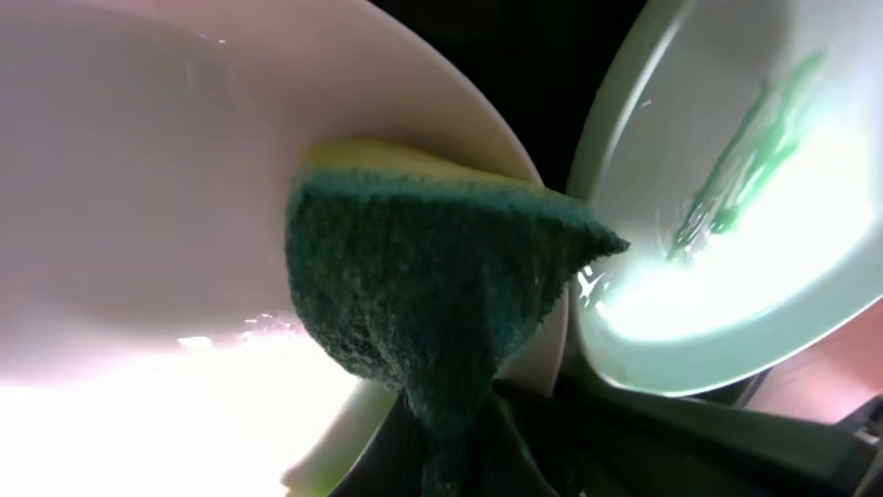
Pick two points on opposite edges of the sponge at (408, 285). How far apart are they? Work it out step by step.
True size ≈ 4.7 cm
Endpoints: (289, 203), (510, 355)
Apparent size = √((510 − 289)² + (355 − 203)²) = 268 px
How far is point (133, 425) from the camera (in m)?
0.10
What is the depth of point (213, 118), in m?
0.08
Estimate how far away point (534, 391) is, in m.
0.11
